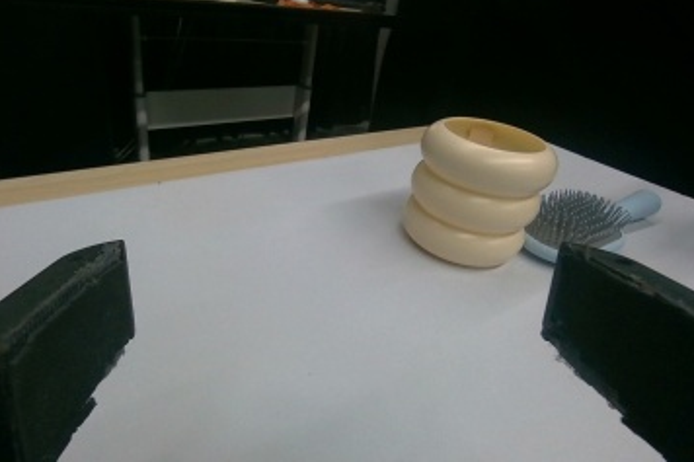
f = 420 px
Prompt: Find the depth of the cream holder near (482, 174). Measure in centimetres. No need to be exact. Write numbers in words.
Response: thirty centimetres

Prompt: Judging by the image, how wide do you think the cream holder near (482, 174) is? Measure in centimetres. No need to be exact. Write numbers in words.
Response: ten centimetres

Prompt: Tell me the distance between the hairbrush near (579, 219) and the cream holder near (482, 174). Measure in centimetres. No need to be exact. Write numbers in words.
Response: fifteen centimetres

